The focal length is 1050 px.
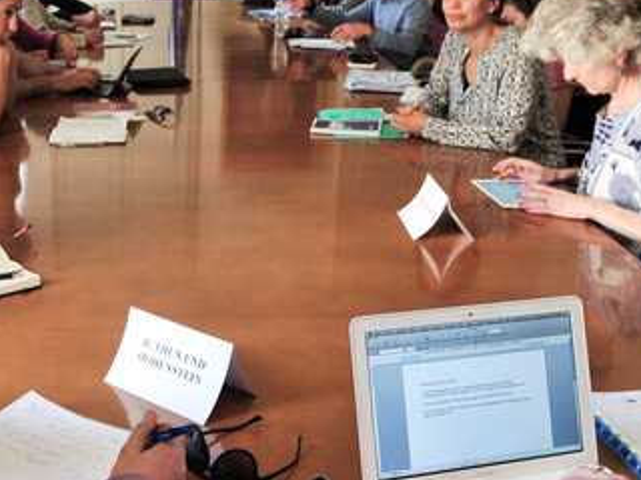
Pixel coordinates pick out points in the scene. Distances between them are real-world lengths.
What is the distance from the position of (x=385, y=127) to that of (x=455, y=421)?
7.08ft

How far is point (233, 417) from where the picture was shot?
1.50 metres

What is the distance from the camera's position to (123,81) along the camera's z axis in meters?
3.92

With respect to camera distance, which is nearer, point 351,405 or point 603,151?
point 351,405

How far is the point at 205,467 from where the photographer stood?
1352 mm

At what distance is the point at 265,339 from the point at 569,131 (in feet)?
14.2

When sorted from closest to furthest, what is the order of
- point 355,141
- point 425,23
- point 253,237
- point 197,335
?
point 197,335, point 253,237, point 355,141, point 425,23

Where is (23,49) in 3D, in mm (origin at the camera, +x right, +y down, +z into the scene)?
(-1360, -875, 4662)

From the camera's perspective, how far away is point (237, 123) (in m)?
3.44

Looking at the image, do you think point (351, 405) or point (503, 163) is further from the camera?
point (503, 163)

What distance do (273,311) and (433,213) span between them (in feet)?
1.84

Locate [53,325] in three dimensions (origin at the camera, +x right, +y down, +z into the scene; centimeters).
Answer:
(-46, 15, 178)

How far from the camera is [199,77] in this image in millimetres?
4286

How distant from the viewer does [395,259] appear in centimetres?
219

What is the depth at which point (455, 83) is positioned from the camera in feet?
11.7

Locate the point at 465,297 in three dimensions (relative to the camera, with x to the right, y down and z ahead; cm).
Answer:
(27, 11, 200)

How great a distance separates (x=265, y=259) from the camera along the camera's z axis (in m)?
2.15

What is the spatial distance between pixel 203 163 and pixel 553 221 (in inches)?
38.0

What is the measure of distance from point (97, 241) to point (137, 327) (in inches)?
27.6

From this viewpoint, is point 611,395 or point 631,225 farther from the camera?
point 631,225

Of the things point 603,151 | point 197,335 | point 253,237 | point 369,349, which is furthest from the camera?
point 603,151

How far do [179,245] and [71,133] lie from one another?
1.14m

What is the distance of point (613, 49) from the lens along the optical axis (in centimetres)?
260
